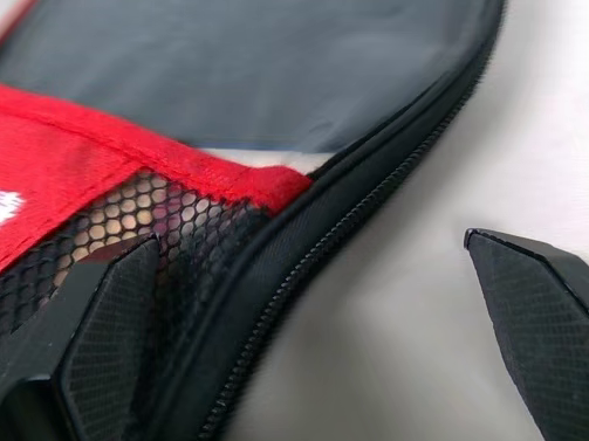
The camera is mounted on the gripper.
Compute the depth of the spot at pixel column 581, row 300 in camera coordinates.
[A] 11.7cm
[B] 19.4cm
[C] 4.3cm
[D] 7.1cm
[D] 7.1cm
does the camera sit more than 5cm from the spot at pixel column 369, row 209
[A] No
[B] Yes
[B] Yes
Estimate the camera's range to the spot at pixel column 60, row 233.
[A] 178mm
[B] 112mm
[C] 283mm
[B] 112mm
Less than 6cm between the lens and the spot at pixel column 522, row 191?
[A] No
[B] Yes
[A] No
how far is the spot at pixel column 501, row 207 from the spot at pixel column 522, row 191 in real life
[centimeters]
0.7cm.
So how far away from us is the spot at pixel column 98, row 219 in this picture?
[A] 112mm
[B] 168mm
[A] 112mm
